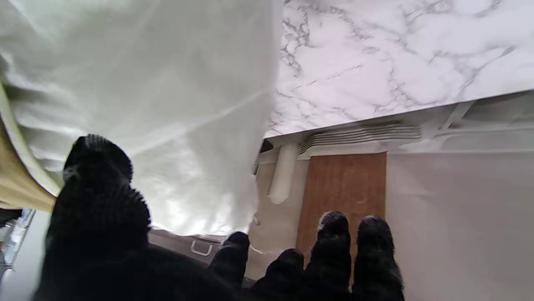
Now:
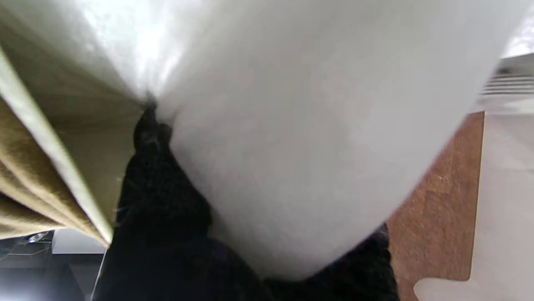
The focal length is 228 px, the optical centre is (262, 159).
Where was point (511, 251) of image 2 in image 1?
[408, 258]
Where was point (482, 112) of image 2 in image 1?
[384, 152]
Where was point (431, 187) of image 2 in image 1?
[354, 210]
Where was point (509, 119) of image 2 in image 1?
[402, 157]
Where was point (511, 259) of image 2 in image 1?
[409, 264]
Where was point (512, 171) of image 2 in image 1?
[405, 196]
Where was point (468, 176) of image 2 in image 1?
[378, 200]
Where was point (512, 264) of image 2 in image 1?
[410, 267]
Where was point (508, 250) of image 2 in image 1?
[406, 257]
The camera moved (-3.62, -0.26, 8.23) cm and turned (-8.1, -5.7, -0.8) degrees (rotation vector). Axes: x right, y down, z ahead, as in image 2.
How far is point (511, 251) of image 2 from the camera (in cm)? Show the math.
Same point in image 1: (408, 258)
Lens distortion: too large to triangulate
Depth ≈ 26.8 cm
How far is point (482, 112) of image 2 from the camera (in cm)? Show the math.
Same point in image 1: (384, 152)
Lens distortion: small
With the camera's turn undone = (384, 152) rotated by (8.1, 5.7, 0.8) degrees = (417, 120)
Parallax in x = 417 - 482 = -65 px
Pixels from centre = 417 - 262 = 155 px
Depth = (focal length × move right - pixels from centre × move ahead) / parallax = (228 × (-3.62) - 155 × 8.23) / (-65) = (-825.36 - 1275.65) / (-65) = -2101.01 / (-65) = 32.3 cm
